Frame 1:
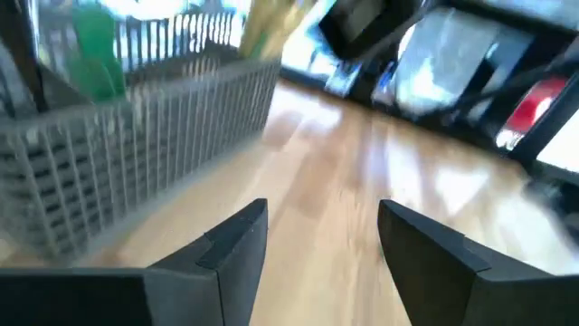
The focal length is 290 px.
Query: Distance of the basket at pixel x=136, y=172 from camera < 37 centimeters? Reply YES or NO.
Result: YES
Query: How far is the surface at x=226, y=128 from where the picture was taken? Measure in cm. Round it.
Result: Maybe 35 centimeters.
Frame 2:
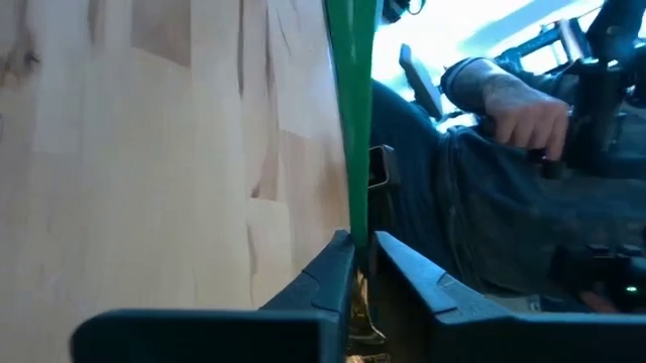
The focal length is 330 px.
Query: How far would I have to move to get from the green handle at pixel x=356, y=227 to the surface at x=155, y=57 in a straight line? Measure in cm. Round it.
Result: My estimate is 22 centimeters.
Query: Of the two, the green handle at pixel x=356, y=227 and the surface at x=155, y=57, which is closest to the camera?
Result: The green handle at pixel x=356, y=227 sits closer.
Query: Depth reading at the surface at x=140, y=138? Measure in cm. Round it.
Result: Depth: 21 centimeters.
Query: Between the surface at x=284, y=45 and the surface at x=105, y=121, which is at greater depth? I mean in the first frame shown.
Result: It would be the surface at x=284, y=45.
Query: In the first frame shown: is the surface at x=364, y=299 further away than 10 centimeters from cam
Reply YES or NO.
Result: YES
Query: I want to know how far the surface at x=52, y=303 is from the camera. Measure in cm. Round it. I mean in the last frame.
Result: Maybe 16 centimeters.
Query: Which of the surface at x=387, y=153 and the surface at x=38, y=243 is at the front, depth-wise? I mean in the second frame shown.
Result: The surface at x=38, y=243 sits closer.
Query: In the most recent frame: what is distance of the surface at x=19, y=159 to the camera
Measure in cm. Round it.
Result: About 17 centimeters.
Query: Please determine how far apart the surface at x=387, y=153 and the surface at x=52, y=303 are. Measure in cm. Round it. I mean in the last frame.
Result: About 29 centimeters apart.
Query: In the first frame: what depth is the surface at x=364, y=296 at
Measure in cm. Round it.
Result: 28 centimeters or so.
